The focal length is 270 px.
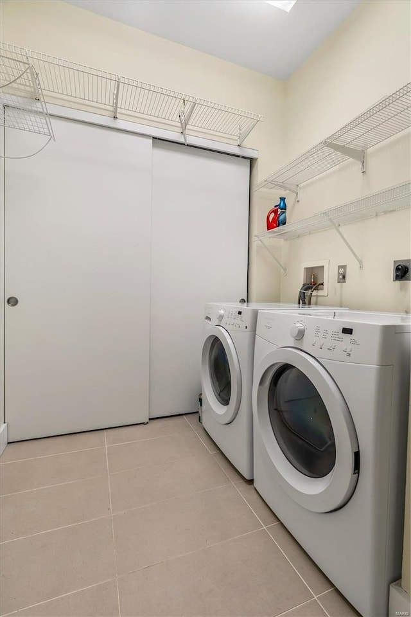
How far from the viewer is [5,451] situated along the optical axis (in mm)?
1660

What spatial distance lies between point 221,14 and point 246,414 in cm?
251

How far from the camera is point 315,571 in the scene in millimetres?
979

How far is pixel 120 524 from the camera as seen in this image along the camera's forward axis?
3.81 feet

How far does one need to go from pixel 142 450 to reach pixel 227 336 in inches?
36.0

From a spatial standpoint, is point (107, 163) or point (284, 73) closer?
point (107, 163)

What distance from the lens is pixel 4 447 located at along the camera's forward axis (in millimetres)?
1676

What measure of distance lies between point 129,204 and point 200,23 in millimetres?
1317

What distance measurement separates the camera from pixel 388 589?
0.78m

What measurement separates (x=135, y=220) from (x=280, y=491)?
1816mm

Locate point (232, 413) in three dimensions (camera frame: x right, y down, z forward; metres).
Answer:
(0.15, 0.56, 1.46)

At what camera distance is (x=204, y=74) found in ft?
6.93

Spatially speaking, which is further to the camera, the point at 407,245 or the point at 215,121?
the point at 215,121

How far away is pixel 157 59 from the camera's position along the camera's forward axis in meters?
1.98

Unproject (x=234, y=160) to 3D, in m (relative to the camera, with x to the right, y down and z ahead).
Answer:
(0.24, -1.23, 2.28)

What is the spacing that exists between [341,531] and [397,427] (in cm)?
38

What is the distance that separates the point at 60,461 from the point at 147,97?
2.45 meters

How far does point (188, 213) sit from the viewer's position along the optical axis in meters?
2.15

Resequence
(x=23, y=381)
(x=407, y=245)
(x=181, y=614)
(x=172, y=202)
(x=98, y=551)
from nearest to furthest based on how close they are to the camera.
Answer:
(x=181, y=614)
(x=98, y=551)
(x=407, y=245)
(x=23, y=381)
(x=172, y=202)

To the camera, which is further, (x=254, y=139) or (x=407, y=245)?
(x=254, y=139)

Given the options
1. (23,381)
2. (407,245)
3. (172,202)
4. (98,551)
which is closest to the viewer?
(98,551)

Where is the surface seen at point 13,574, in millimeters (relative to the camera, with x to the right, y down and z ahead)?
(-662, 917, 941)

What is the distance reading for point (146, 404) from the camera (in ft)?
6.73
